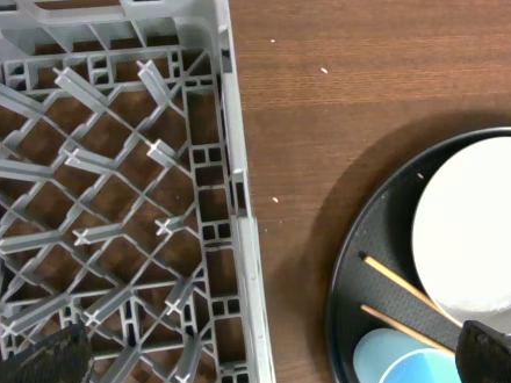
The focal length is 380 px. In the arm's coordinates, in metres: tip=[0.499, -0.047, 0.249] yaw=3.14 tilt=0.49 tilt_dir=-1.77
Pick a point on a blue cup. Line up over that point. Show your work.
Blue cup: at (407, 371)
Going straight down, the gripper lands at: (251, 266)
Offset right in the image: about 0.134 m
Offset up in the image: about -0.098 m
Image right, in the arm's axes = (cos(yaw), sin(yaw)) = (cos(3.14), sin(3.14)) = (-1.000, 0.002)
Image up, in the arm's axes = (-sin(yaw), cos(yaw)) = (-0.002, -1.000)
Move = offset right * image right + offset up * image up = 0.134 * (-1.000, 0.002) + (-0.098) * (-0.002, -1.000) = (-0.134, 0.098) m
Goal = tip + move = (0.499, -0.047) + (-0.134, 0.098) = (0.365, 0.051) m
Length of the move = sqrt((-0.134)^2 + 0.098^2) = 0.166 m
Already lined up (within 0.02 m)? 0.166 >= 0.02, so no
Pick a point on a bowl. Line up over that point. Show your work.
Bowl: at (504, 237)
Going straight down, the gripper lands at: (251, 266)
Offset right in the image: about 0.253 m
Offset up in the image: about 0.014 m
Image right, in the arm's axes = (cos(yaw), sin(yaw)) = (cos(3.14), sin(3.14)) = (-1.000, 0.002)
Image up, in the arm's axes = (-sin(yaw), cos(yaw)) = (-0.002, -1.000)
Move = offset right * image right + offset up * image up = 0.253 * (-1.000, 0.002) + 0.014 * (-0.002, -1.000) = (-0.253, -0.013) m
Goal = tip + move = (0.499, -0.047) + (-0.253, -0.013) = (0.246, -0.060) m
Length of the move = sqrt((-0.253)^2 + (-0.013)^2) = 0.253 m
Already lined up (within 0.02 m)? 0.253 >= 0.02, so no
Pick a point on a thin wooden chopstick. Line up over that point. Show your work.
Thin wooden chopstick: at (398, 325)
Going straight down, the gripper lands at: (251, 266)
Offset right in the image: about 0.144 m
Offset up in the image: about -0.070 m
Image right, in the arm's axes = (cos(yaw), sin(yaw)) = (cos(3.14), sin(3.14)) = (-1.000, 0.002)
Image up, in the arm's axes = (-sin(yaw), cos(yaw)) = (-0.002, -1.000)
Move = offset right * image right + offset up * image up = 0.144 * (-1.000, 0.002) + (-0.070) * (-0.002, -1.000) = (-0.144, 0.070) m
Goal = tip + move = (0.499, -0.047) + (-0.144, 0.070) = (0.355, 0.023) m
Length of the move = sqrt((-0.144)^2 + 0.070^2) = 0.160 m
Already lined up (within 0.02 m)? 0.160 >= 0.02, so no
